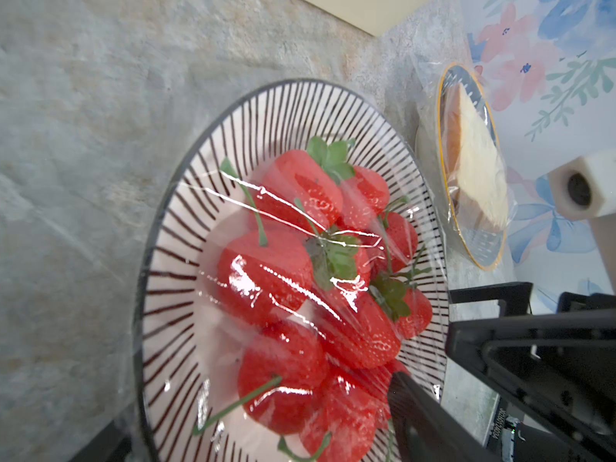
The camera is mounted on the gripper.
Which is farther from the spot the photo was taken from, point (236, 159) or point (163, 227)?
point (236, 159)

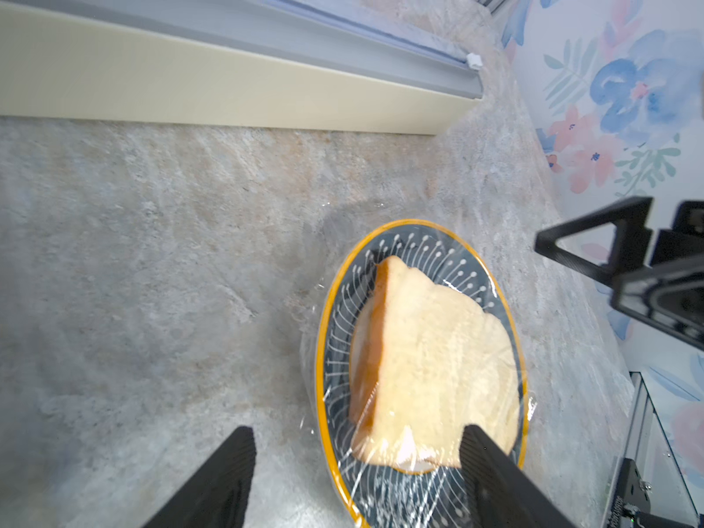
Which is farther from the spot the photo was taken from, point (653, 94) or point (544, 148)?
point (544, 148)

